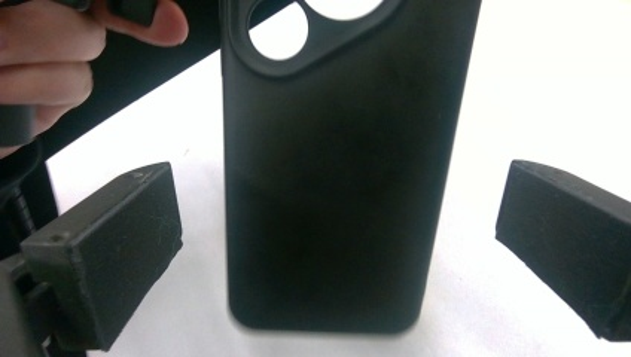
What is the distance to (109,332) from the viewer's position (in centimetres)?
6.1

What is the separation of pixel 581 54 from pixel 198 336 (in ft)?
1.160

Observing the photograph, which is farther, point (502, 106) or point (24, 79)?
point (502, 106)

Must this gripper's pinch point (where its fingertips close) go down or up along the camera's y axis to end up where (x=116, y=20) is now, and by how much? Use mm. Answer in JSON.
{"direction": "up", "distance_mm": 69}

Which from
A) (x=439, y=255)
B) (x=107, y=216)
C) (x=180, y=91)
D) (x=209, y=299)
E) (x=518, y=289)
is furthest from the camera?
(x=180, y=91)

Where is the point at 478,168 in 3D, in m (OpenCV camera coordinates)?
(0.111, -0.006, 0.220)

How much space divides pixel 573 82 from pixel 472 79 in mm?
70

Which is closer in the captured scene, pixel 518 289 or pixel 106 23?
pixel 106 23

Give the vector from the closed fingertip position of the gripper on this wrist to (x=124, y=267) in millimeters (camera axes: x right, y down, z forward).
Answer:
(-48, 12, -46)

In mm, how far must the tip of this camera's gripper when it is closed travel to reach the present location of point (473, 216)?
127

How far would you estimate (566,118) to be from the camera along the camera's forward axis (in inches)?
8.87

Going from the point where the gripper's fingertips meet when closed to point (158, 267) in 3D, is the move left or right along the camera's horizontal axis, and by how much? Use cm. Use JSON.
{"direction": "left", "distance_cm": 4.7}

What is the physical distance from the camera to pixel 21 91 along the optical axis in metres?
0.110

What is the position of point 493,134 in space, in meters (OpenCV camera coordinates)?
(0.129, -0.032, 0.233)

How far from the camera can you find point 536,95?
0.244 meters

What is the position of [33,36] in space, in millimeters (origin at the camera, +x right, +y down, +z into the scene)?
(-93, -47, 106)

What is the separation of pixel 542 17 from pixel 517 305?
27.5 centimetres

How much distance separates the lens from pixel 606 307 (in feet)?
0.210

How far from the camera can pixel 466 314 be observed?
16.9cm

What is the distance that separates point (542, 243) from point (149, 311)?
236mm

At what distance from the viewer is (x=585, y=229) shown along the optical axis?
66 mm

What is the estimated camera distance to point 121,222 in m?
0.065

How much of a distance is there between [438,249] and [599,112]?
152 millimetres

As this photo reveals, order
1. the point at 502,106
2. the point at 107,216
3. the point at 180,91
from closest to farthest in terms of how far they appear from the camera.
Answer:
the point at 107,216, the point at 502,106, the point at 180,91

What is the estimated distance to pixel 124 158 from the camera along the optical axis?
342 mm
